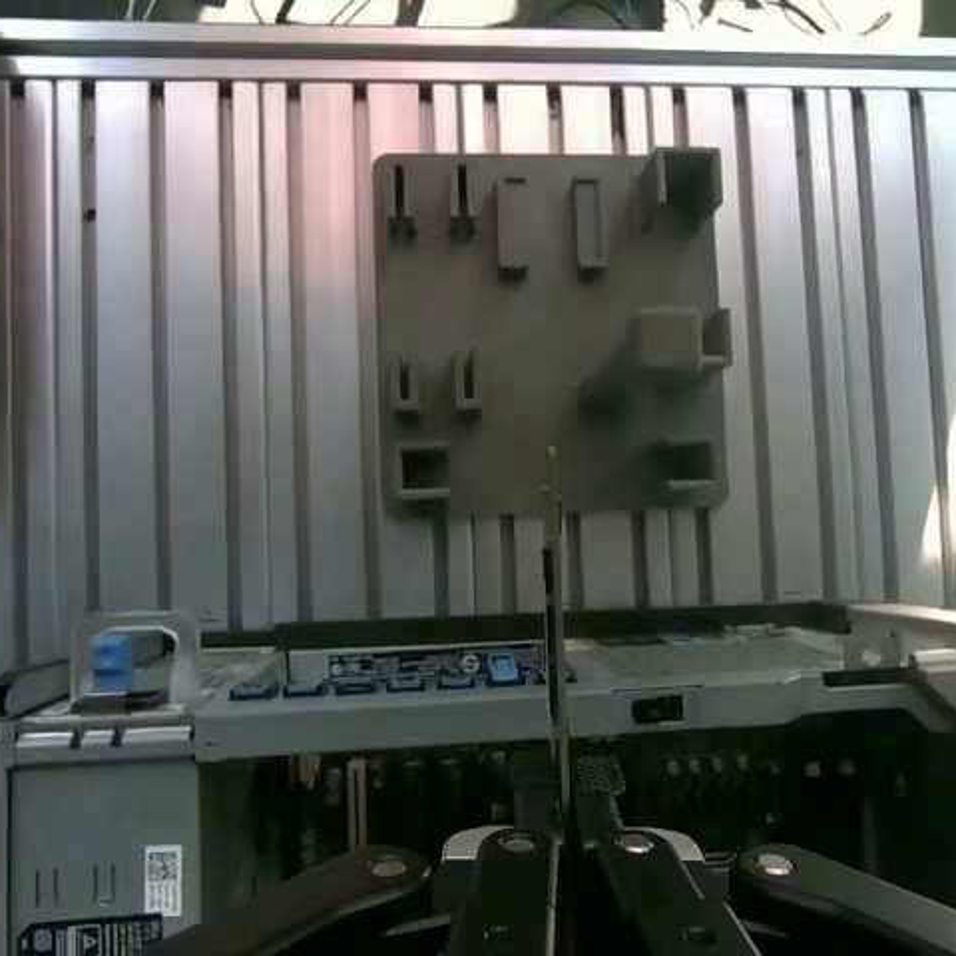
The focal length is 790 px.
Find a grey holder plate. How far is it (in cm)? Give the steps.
Pixel: (550, 317)
Endpoints: (377, 337), (727, 329)
Size in the image = √((727 - 377)² + (337 - 329)²) = 350 px
True size ≈ 20.2 cm
Distance = focal length × true size / size in the image = 790 × 20.2 / 350 = 45.6 cm
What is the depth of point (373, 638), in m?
0.44
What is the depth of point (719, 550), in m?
0.48
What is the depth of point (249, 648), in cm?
44.7
